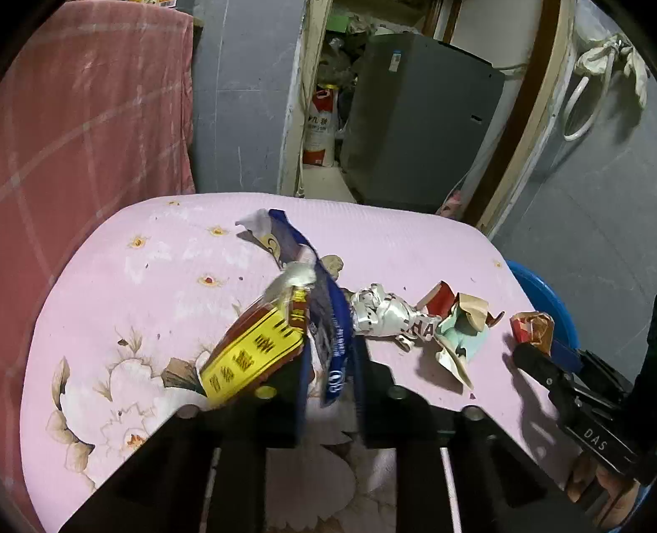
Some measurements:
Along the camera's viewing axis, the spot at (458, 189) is 1077 mm out.
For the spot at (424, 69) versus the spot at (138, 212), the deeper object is the spot at (424, 69).
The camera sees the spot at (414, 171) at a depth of 1023 mm.
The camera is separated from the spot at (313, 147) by 1394 mm.
